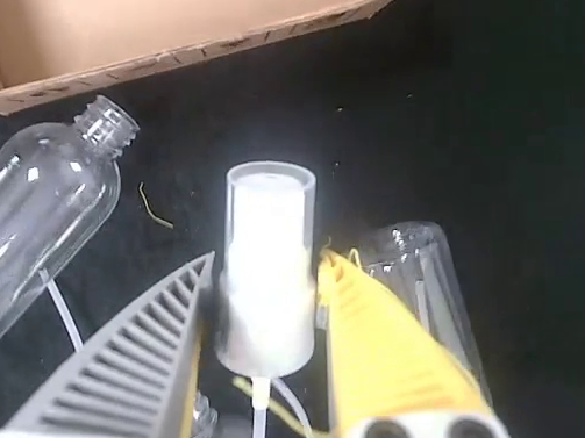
- For this image, is the surface at [473, 253] less than 50 centimeters away from the camera?
- Yes
- What's the depth to the surface at [522, 304]? Reply in plain English.
- In camera coordinates, the surface at [522, 304] has a depth of 24.0 centimeters.
- At what distance from the camera does the surface at [233, 148] appear? Reply in plain English.
- In camera coordinates, the surface at [233, 148] has a depth of 22.0 centimeters.
- Measure how far the surface at [473, 253] and the surface at [522, 304] are from each other. Reply in plain English.
- The real-world distance between the surface at [473, 253] and the surface at [522, 304] is approximately 3.3 centimeters.
- Find the real distance, not the image one, between the surface at [233, 148] and the surface at [387, 328]. Reply in plain English.
- The direct distance between the surface at [233, 148] and the surface at [387, 328] works out to 13.5 centimeters.
